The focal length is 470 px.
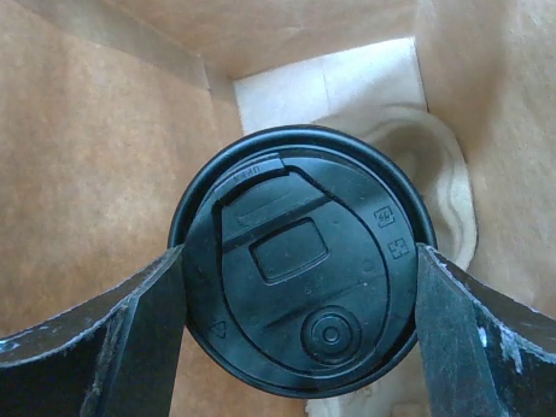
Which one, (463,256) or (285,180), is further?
(463,256)

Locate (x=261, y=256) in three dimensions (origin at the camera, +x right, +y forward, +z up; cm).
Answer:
(-0.5, 14.3, -1.4)

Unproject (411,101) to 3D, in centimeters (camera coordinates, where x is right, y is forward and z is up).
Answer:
(8.4, 29.1, 6.7)

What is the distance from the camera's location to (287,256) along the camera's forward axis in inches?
5.61

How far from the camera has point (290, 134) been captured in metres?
0.143

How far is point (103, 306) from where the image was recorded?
3.87 inches

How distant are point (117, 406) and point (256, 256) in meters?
0.063

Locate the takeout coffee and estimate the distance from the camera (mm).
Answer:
(302,258), 142 mm

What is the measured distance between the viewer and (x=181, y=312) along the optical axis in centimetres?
13.2

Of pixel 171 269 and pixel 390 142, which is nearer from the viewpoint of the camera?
pixel 171 269

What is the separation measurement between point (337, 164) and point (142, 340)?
0.072 metres

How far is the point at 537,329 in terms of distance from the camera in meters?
0.080

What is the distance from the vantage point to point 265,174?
0.141 m

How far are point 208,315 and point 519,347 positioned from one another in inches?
3.69

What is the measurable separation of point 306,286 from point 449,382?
49mm

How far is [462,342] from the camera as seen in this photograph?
3.77 inches

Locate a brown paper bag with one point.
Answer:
[74, 175]

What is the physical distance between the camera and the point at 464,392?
95 mm

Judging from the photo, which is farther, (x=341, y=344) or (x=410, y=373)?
(x=410, y=373)
